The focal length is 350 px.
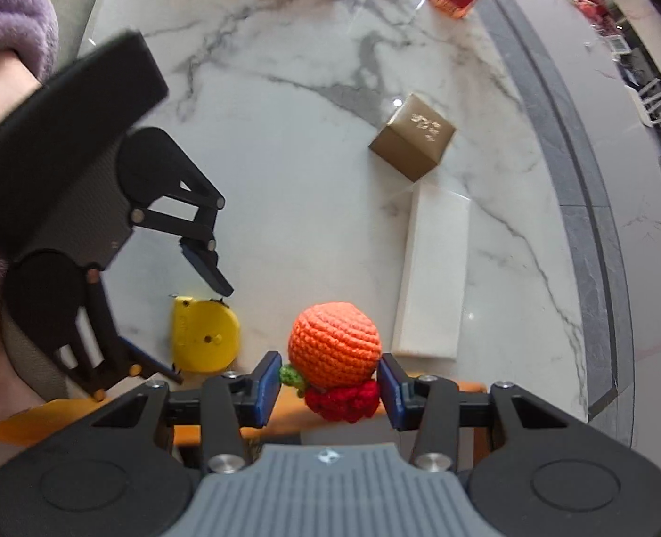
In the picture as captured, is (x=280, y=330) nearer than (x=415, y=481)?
No

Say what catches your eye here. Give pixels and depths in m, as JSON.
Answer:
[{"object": "crocheted fruit toy", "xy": [335, 345], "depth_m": 0.114}]

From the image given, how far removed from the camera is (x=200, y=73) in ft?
1.131

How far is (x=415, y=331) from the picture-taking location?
0.834ft

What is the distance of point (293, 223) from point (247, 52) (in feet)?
0.736

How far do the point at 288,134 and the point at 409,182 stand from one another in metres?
0.120

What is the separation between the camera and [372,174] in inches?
11.39

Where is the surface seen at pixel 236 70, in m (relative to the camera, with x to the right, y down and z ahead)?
(-0.104, -0.220, 0.335)

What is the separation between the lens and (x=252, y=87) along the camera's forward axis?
326 mm

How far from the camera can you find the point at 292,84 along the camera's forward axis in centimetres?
31.9

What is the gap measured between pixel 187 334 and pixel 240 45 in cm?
32.4

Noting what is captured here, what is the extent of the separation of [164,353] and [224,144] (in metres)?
0.203

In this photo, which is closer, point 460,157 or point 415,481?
point 415,481

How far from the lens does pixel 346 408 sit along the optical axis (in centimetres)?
11.7

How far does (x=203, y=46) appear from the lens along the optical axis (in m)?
0.354

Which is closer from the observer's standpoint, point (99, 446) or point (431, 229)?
point (99, 446)

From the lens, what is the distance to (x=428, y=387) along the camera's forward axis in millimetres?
92

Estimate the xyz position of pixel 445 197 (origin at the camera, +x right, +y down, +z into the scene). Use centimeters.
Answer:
(9.4, -5.9, 27.5)
